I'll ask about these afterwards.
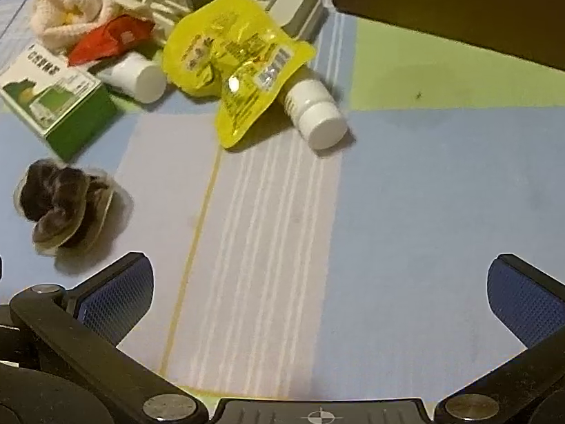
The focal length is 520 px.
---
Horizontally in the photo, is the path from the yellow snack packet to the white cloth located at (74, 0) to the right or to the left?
left
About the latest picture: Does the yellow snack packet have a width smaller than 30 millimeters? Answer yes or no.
No.
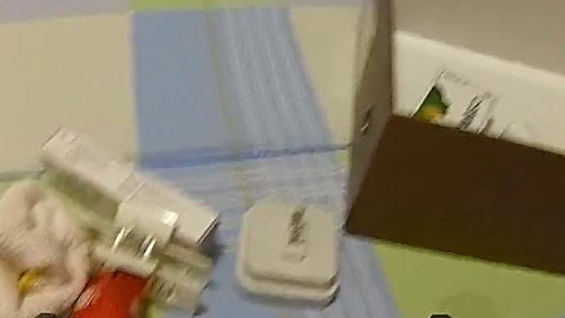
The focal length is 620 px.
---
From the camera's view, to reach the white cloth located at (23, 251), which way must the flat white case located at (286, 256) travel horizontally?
left
